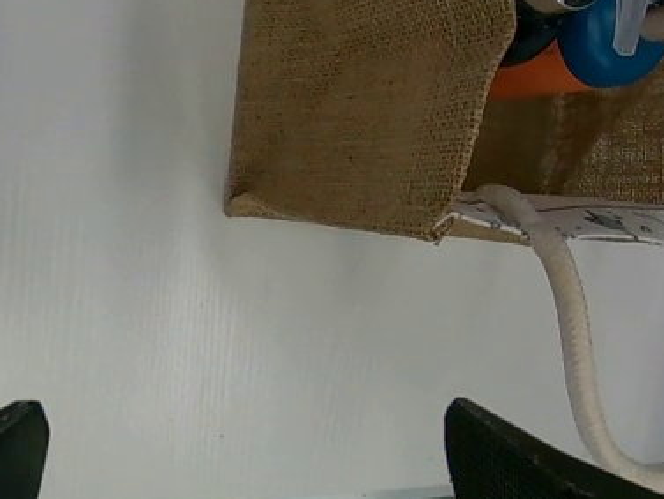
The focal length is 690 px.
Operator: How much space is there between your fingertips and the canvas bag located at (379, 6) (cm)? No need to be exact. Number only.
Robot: 18
